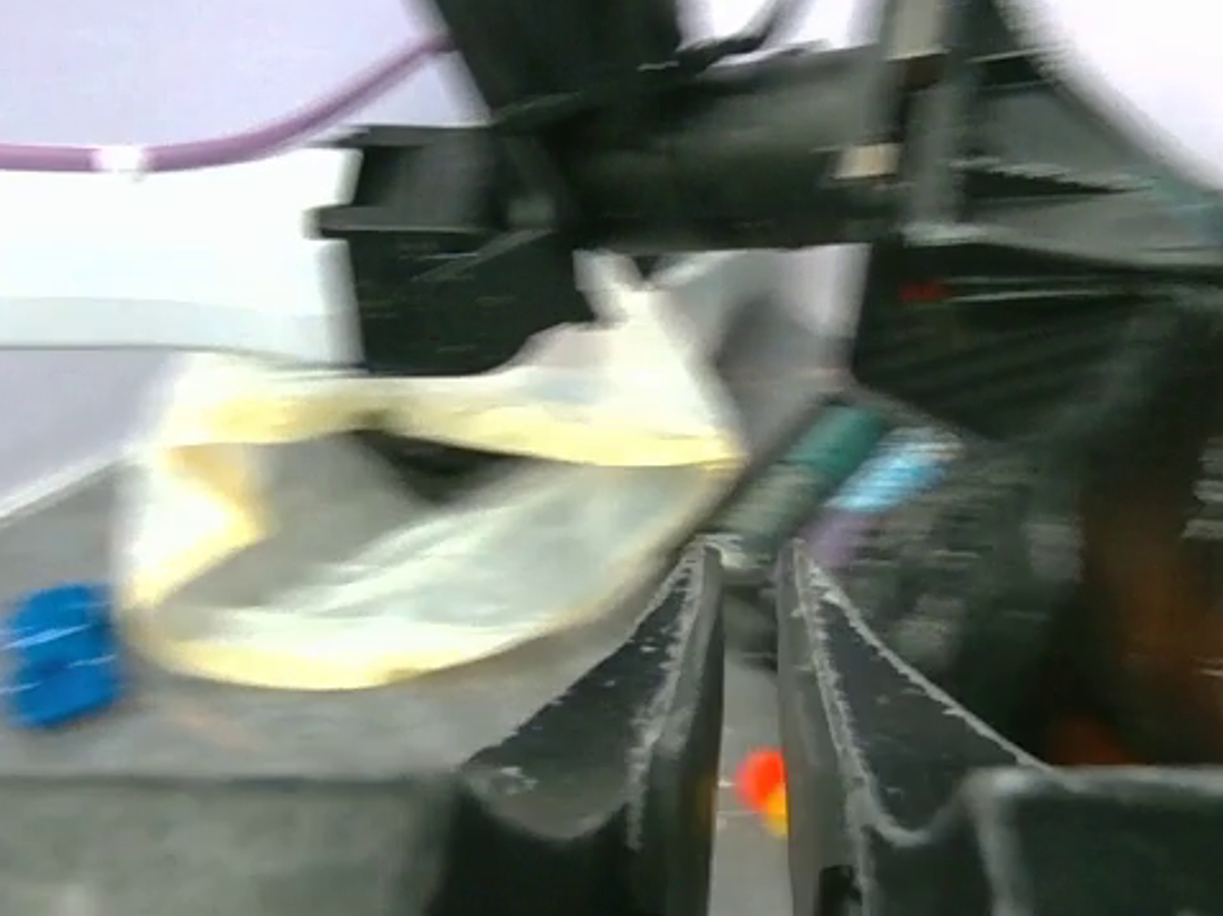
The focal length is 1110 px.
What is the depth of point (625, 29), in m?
0.30
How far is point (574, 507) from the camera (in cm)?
75.1
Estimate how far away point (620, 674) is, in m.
0.10
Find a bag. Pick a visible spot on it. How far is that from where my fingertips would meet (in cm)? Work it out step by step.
Where the fingertips would meet: pixel (750, 573), depth ≈ 15.0 cm
Bag: pixel (303, 579), depth ≈ 73.5 cm
Ahead = object depth - fingertip depth = 73.5 - 15.0 = 58.5 cm
Right of the fingertips ≈ -30.4 cm
Down from the fingertips ≈ 7.0 cm
Straight-line distance = sqrt(ahead^2 + right^2 + down^2) = sqrt(58.5^2 + (-30.4)^2 + 7.0^2) = 66.3 cm
